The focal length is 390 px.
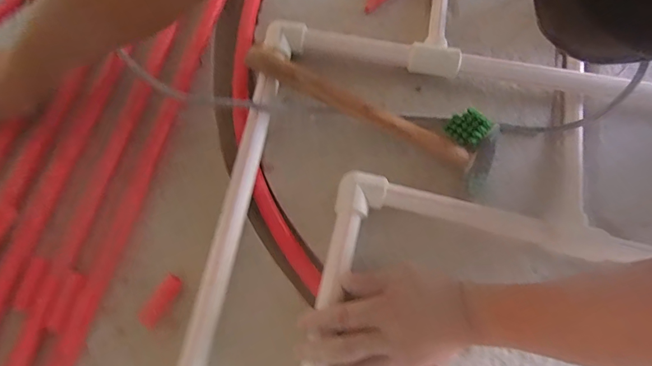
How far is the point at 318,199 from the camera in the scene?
471mm

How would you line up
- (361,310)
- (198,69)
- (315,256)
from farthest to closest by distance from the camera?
(198,69) > (315,256) > (361,310)

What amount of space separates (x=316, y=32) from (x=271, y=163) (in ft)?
0.569

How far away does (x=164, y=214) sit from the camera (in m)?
0.448

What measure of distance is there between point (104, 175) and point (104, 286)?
125 mm

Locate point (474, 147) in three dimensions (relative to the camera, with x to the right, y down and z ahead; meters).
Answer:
(0.170, -0.041, 0.452)

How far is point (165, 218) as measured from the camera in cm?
44.6

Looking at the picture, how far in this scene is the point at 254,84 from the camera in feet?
1.568

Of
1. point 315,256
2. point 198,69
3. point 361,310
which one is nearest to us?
point 361,310

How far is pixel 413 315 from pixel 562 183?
0.248 meters

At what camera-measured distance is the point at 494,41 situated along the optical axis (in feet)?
1.806

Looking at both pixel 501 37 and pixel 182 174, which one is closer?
pixel 182 174

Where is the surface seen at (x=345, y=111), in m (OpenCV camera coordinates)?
(0.023, -0.084, 0.460)

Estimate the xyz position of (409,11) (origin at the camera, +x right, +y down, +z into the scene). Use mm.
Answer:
(116, -239, 548)

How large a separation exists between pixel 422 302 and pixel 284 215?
185mm

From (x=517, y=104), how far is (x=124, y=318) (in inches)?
20.24

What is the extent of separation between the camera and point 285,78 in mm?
457

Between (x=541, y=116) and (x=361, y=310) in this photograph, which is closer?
(x=361, y=310)

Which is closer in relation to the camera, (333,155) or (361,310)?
(361,310)

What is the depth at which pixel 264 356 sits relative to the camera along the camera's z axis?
0.396 metres

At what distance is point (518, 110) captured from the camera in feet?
1.587

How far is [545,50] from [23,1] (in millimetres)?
721

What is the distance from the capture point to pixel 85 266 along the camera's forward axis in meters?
0.417
